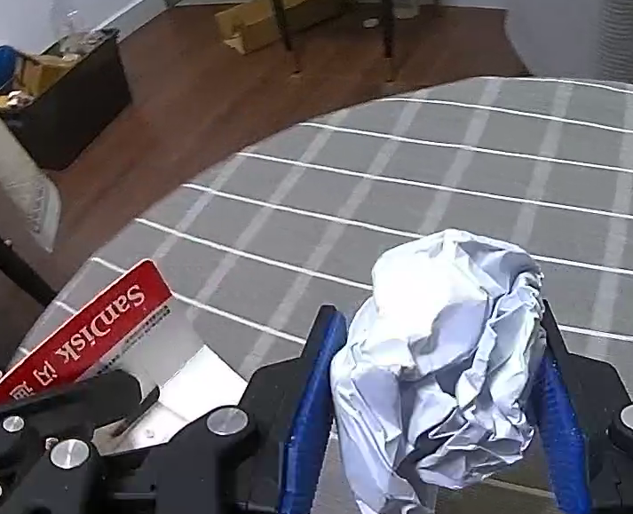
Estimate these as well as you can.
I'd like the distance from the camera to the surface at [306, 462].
8.4cm
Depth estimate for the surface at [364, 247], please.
24.0cm
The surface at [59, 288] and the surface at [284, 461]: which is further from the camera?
the surface at [59, 288]
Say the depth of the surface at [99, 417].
16.1cm
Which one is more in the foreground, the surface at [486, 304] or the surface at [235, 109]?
the surface at [486, 304]
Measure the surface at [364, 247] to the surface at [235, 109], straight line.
124.7cm
